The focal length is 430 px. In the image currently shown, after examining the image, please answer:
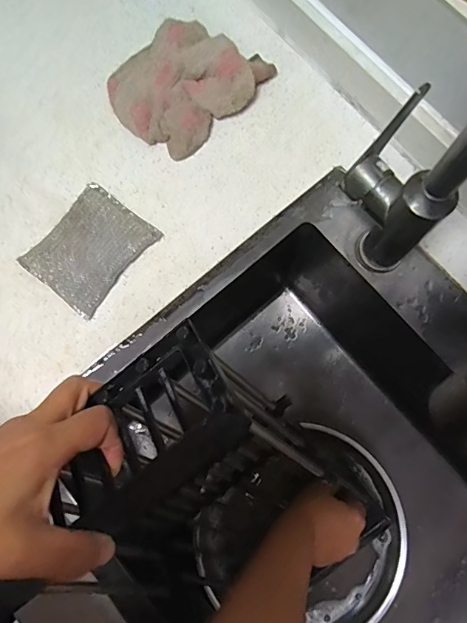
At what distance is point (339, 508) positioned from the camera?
1.410 feet

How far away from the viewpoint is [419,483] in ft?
2.044

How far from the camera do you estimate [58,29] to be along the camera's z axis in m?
0.474

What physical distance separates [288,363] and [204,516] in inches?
9.16

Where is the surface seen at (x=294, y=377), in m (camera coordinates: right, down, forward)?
(0.088, 0.096, 0.618)

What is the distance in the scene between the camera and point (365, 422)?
1.970ft

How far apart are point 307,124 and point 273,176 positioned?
7.5 centimetres

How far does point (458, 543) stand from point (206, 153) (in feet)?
1.989

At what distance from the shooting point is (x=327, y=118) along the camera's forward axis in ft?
1.529

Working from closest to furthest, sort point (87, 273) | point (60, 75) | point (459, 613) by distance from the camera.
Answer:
point (87, 273)
point (60, 75)
point (459, 613)

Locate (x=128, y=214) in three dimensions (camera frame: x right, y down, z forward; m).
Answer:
(-0.105, -0.097, 0.427)

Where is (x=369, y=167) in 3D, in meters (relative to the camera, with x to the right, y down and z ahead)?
(0.115, -0.121, 0.359)

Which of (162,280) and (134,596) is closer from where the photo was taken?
(134,596)

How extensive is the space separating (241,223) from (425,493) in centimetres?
48.1

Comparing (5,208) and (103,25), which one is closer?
(5,208)

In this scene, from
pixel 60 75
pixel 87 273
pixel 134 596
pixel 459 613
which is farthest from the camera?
pixel 459 613

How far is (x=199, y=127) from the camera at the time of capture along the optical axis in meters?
0.447

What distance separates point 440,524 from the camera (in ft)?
1.967

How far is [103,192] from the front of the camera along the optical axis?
43.1 cm

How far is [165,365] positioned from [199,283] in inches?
6.22

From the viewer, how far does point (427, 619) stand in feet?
1.846

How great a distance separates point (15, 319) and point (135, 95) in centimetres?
25.7

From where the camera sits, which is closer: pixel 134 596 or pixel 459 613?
pixel 134 596
